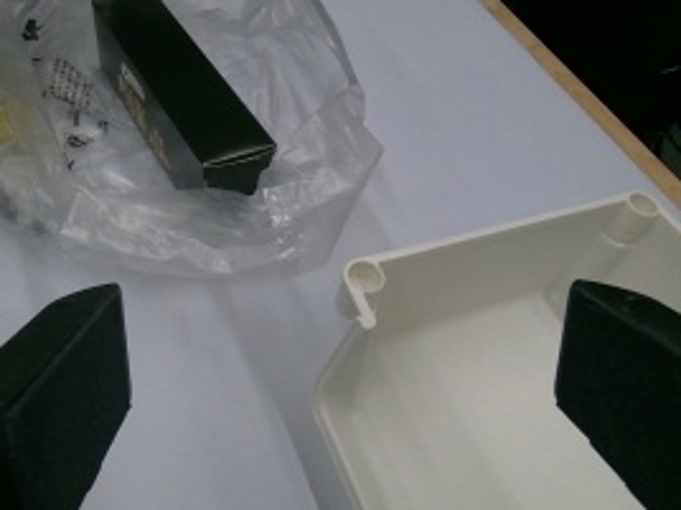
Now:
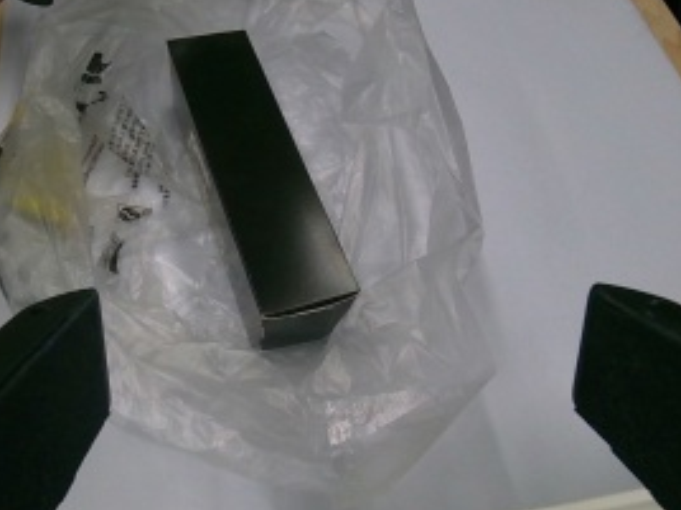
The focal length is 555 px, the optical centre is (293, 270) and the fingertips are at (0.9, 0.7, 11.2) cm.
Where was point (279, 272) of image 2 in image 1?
[212, 137]
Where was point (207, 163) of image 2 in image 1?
[140, 79]
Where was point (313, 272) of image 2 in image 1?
[240, 134]
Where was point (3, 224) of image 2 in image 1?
out of view
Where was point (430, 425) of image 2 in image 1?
[346, 201]
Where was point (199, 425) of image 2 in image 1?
[163, 238]
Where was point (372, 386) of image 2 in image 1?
[299, 188]
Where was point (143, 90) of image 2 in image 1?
[72, 56]
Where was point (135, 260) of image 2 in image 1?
[87, 172]
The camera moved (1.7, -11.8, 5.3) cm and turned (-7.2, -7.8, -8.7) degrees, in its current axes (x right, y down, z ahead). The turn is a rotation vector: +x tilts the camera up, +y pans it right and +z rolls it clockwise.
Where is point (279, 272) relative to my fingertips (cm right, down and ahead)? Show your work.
Same point in image 1: (212, 137)
Lens distortion: small
With the camera's turn undone = (212, 137) rotated by (7.2, 7.8, 8.7) degrees = (313, 57)
Disparity in y = 57 − 272 = -215 px
Pixels from centre = 57 − 270 = -213 px
Depth = (focal length × move down − pixels from centre × move ahead) ÷ disparity = (555 × (-11.8) − (-213) × 5.3) ÷ (-215) = (-6549 − (-1128.9)) ÷ (-215) = -5420.1 ÷ (-215) = 25.2 cm
Right of the camera = (x − centre x) × depth ÷ focal length = (279 − 293) × 25.2 ÷ 555 = -0.6 cm
Down from the camera = (y − centre y) × depth ÷ focal length = (272 − 270) × 25.2 ÷ 555 = 0.1 cm
From the fingertips = (right, down, depth) − fingertips = (-0.6, 0.1, 25.2) − (0.9, 0.7, 11.2) = (-1.5, -0.6, 14.0) cm
Between the fingers? no
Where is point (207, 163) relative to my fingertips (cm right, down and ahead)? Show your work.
Same point in image 1: (140, 79)
Lens distortion: small
With the camera's turn undone = (140, 79) rotated by (7.2, 7.8, 8.7) degrees = (249, -13)
Disparity in y = -13 − 163 = -176 px
Pixels from centre = -13 − 270 = -283 px
Depth = (focal length × move down − pixels from centre × move ahead) ÷ disparity = (555 × (-11.8) − (-283) × 5.3) ÷ (-176) = (-6549 − (-1499.9)) ÷ (-176) = -5049.1 ÷ (-176) = 28.7 cm
Right of the camera = (x − centre x) × depth ÷ focal length = (207 − 293) × 28.7 ÷ 555 = -4.4 cm
Down from the camera = (y − centre y) × depth ÷ focal length = (163 − 270) × 28.7 ÷ 555 = -5.5 cm
From the fingertips = (right, down, depth) − fingertips = (-4.4, -5.5, 28.7) − (0.9, 0.7, 11.2) = (-5.3, -6.2, 17.5) cm
Between the fingers? no
